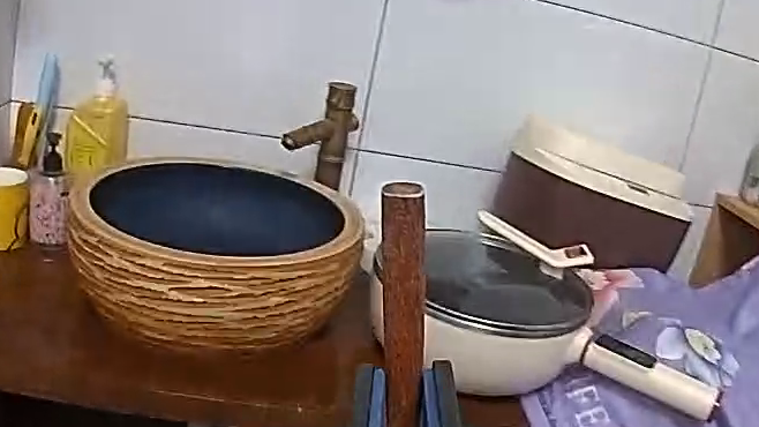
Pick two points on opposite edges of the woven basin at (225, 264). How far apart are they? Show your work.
Real size: about 33.9 cm
Edge pixels: (69, 245), (356, 267)
Apparent size = sqrt((356 - 69)^2 + (267 - 245)^2) = 288 px
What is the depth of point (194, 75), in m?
1.069
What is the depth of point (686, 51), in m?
1.180
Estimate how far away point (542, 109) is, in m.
1.176
